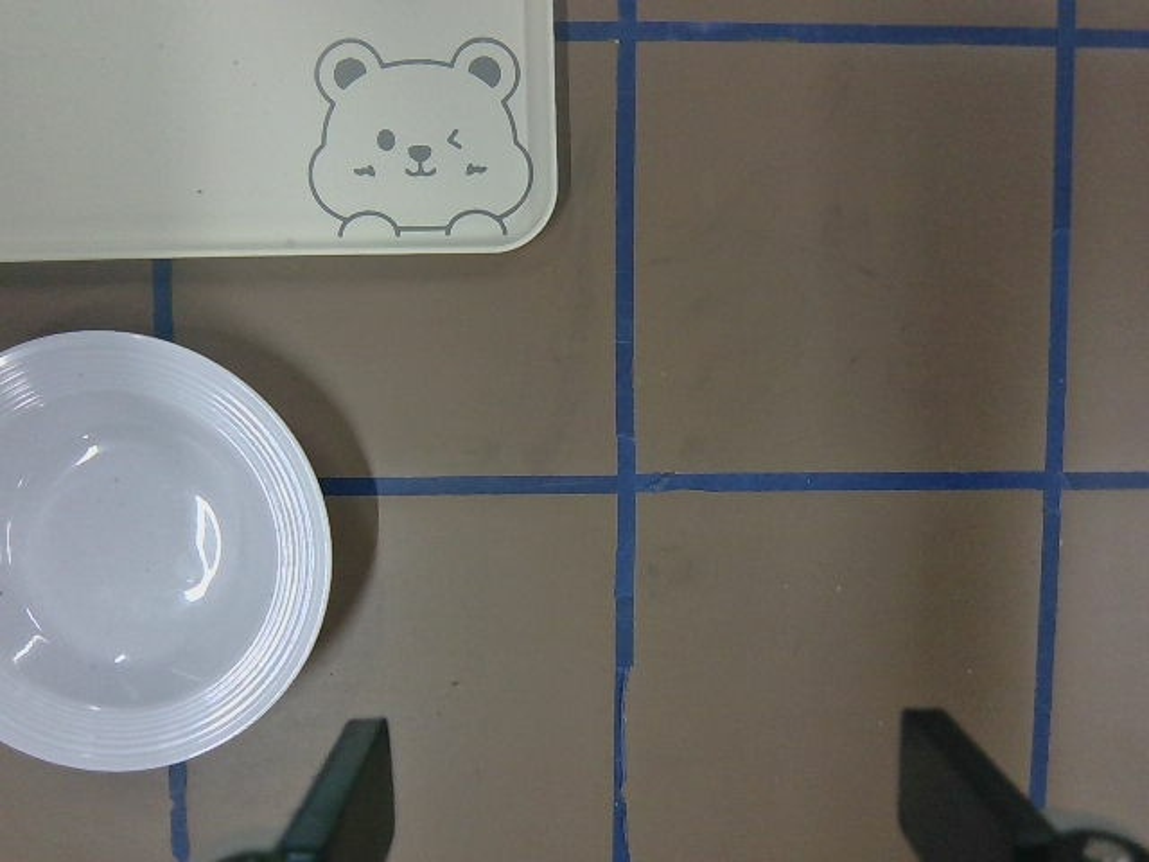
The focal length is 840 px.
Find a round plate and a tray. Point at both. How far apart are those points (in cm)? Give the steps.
Round plate: at (124, 548), depth ≈ 44.9 cm
Tray: at (178, 144), depth ≈ 43.4 cm
Gap across the image ≈ 21.6 cm
Depth gap = 44.9 − 43.4 = 1.5 cm
Distance = √(gap across the image² + depth gap²) = √(21.6² + 1.5²) = 21.7 cm
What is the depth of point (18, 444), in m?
0.427
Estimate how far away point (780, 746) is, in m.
0.480
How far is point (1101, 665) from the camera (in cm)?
48.1
